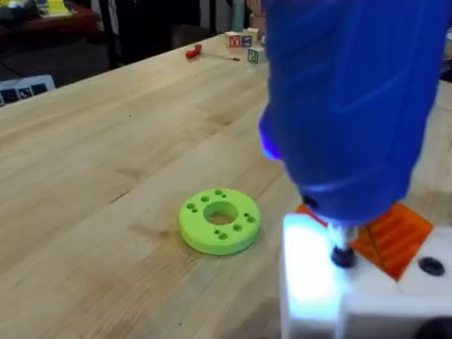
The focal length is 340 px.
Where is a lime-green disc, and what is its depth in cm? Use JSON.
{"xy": [219, 215], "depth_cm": 39.9}
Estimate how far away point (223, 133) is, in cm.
55.2
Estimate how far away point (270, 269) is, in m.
0.35
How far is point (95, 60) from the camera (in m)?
2.94
